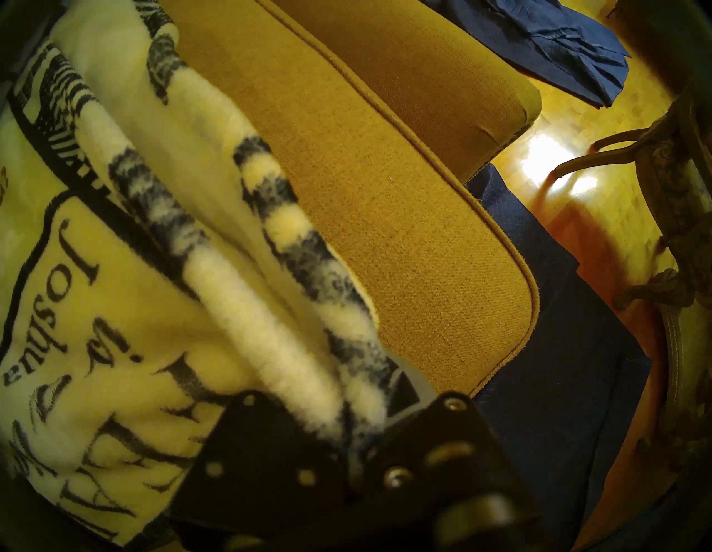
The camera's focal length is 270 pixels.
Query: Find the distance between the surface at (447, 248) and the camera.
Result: Roughly 7.6 inches.
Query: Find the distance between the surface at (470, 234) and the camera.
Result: Roughly 7.9 inches.
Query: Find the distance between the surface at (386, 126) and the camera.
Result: Roughly 8.2 inches.
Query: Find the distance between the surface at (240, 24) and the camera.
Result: Roughly 8.0 inches.
